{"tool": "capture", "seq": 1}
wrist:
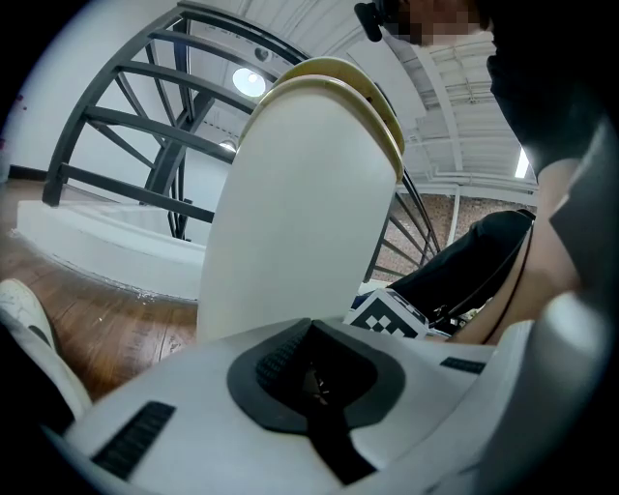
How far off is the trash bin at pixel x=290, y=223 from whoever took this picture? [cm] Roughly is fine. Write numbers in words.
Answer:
Twelve centimetres
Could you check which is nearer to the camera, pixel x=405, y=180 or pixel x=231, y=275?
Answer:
Pixel x=231, y=275
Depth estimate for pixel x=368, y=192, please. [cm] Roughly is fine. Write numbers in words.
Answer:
Sixteen centimetres
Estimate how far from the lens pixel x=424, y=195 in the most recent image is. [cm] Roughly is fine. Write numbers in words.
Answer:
Four hundred twenty-six centimetres
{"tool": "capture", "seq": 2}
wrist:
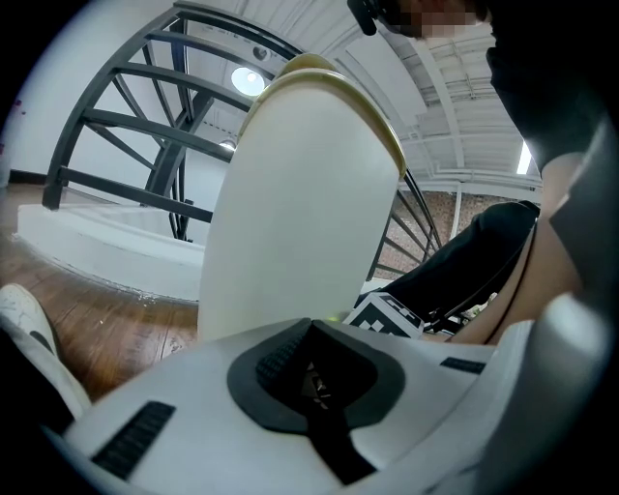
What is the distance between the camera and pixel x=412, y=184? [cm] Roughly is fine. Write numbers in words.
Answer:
One hundred twenty-five centimetres
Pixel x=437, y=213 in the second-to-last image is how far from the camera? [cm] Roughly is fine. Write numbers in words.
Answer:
Three hundred eighty-four centimetres
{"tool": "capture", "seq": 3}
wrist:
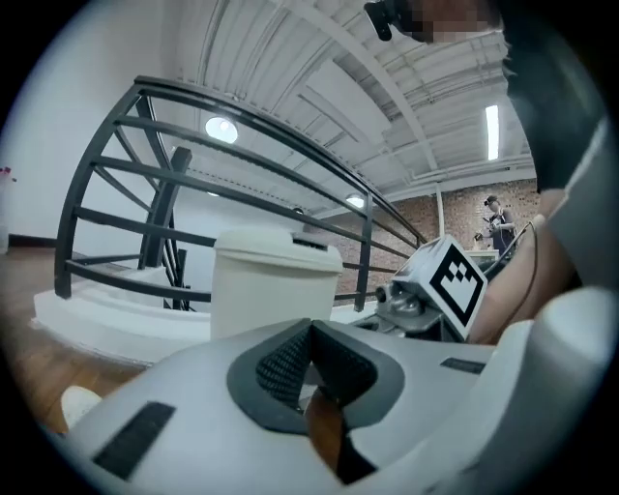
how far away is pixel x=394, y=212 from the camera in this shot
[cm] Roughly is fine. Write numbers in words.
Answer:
One hundred fifty-six centimetres
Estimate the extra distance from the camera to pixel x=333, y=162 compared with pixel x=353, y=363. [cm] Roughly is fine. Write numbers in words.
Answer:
Eighty-one centimetres
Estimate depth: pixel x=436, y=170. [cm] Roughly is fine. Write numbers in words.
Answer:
Three hundred thirty-one centimetres
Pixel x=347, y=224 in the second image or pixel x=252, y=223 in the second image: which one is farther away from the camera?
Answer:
Pixel x=347, y=224 in the second image
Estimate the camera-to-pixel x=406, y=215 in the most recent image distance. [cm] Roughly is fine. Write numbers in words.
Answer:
Four hundred sixty-four centimetres
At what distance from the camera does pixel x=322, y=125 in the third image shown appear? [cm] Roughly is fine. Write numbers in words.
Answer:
Two hundred ninety-three centimetres
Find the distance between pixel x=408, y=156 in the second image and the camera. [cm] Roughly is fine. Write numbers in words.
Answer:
Three hundred fifty-five centimetres
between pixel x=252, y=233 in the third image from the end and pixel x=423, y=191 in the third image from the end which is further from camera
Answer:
Pixel x=423, y=191 in the third image from the end
